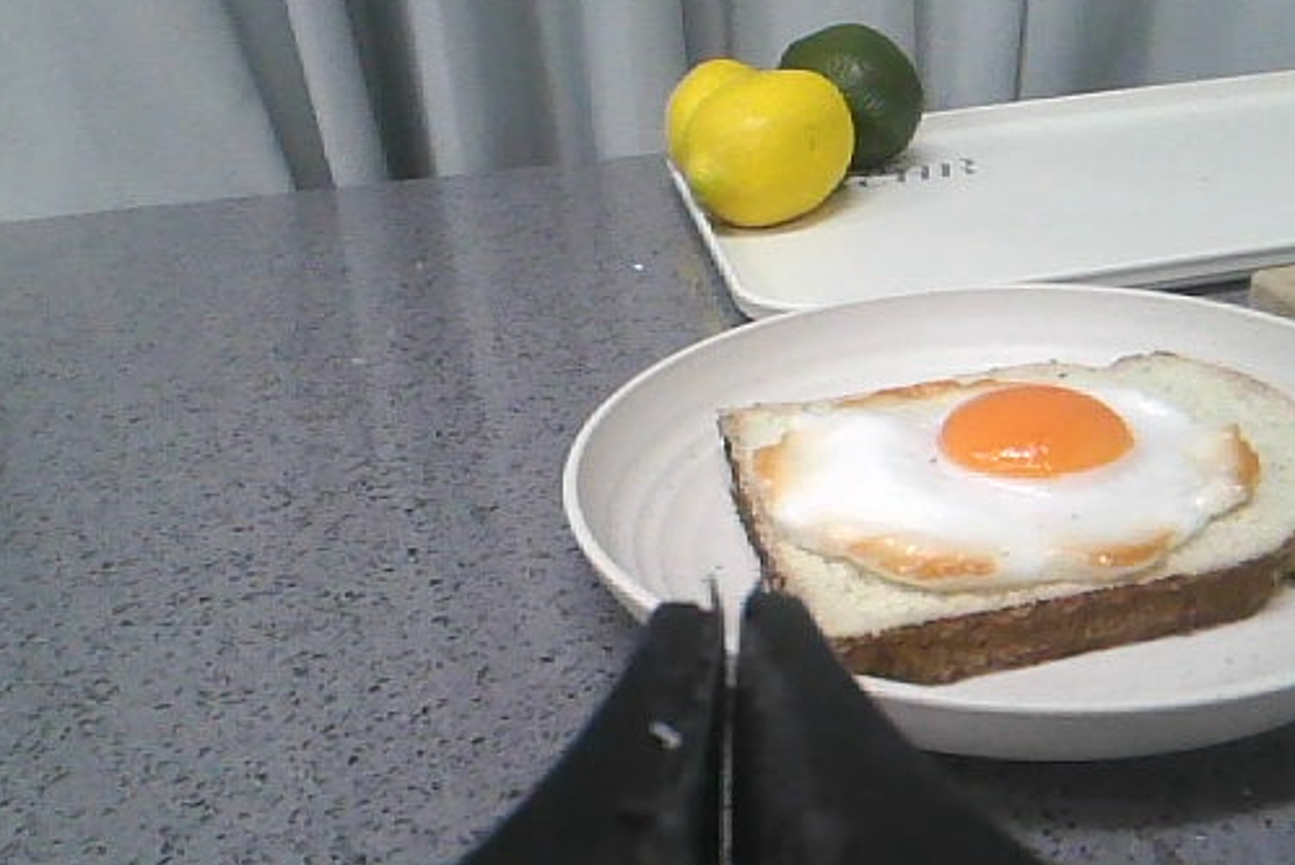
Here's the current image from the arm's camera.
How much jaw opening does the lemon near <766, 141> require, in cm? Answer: 7.3 cm.
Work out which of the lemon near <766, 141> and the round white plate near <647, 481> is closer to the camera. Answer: The round white plate.
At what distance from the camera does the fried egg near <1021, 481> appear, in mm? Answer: 270 mm.
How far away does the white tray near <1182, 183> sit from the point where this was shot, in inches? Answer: 21.9 in.
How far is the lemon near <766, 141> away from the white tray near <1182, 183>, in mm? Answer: 187 mm.
